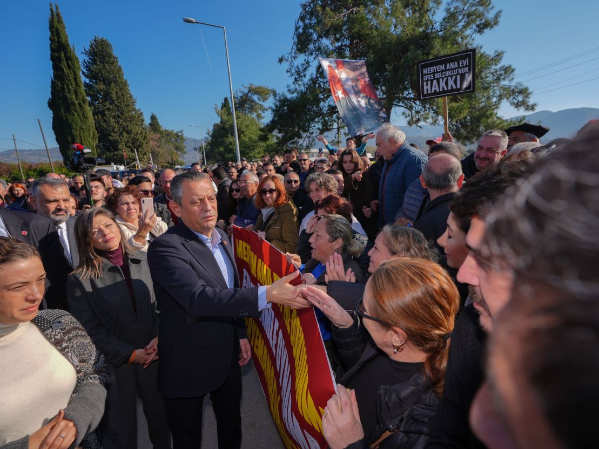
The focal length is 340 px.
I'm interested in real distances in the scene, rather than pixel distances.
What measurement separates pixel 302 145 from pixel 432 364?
20944mm

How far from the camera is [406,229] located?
2338 mm

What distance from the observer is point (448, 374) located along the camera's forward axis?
1.20 m

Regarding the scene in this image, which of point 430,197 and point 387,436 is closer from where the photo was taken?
point 387,436

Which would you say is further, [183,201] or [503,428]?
[183,201]

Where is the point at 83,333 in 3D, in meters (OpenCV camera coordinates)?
(-1.22, 0.62, 1.94)

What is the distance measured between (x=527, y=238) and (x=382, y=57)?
19072 millimetres

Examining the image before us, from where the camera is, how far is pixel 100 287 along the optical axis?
2448 mm

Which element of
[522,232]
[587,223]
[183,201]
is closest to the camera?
[587,223]

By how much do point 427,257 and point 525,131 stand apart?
4.09m

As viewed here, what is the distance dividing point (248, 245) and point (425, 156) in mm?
2897

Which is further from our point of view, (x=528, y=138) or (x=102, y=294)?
(x=528, y=138)

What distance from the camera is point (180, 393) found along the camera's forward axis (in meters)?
2.22

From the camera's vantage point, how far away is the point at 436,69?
223 inches

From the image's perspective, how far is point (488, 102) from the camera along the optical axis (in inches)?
676

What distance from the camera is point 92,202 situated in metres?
4.86

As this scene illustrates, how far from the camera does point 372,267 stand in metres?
2.42

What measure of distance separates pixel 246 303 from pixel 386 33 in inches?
736

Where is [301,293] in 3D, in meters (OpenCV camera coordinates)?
(0.01, 0.38, 1.85)

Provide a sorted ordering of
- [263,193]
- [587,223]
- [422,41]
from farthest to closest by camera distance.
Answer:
[422,41] → [263,193] → [587,223]

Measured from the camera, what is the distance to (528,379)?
0.31m

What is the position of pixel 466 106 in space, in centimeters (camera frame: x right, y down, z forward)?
(819, -581, 1672)

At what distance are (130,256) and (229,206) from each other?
154 inches
